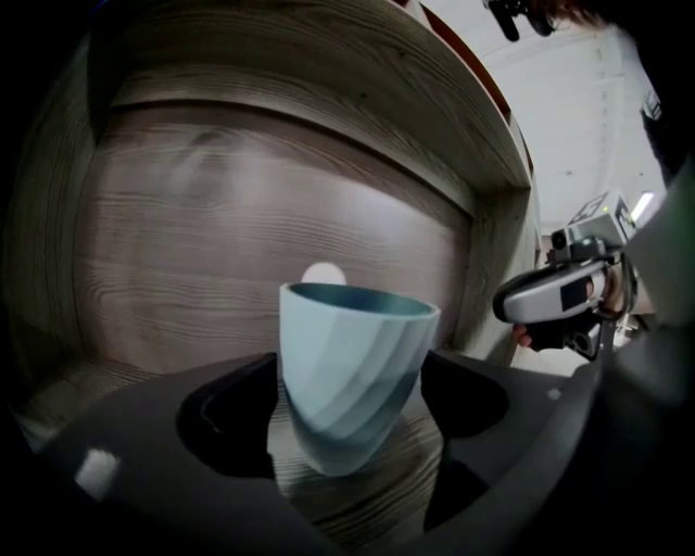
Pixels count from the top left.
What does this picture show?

A wrist or hand-held gripper camera looks into a wood-grain shelf compartment, with a light blue cup between the gripper's dark fingers and another gripper-like device held in a hand at the right.

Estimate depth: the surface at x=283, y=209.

13.8 cm

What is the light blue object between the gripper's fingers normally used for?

Holding drinks

